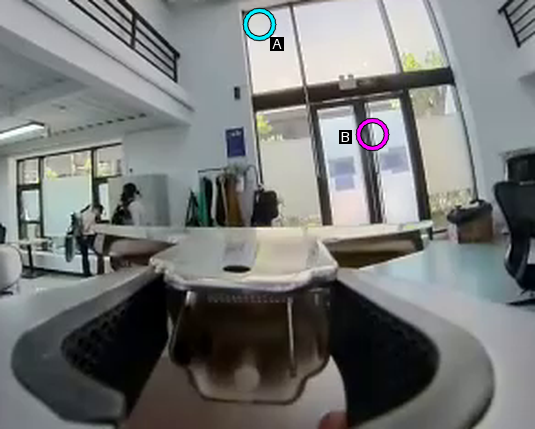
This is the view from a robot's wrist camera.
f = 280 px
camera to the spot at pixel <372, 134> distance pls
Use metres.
roughly 4.11 meters
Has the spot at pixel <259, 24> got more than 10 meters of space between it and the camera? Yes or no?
no
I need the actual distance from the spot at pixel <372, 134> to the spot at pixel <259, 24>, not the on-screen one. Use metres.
roughly 2.75 meters
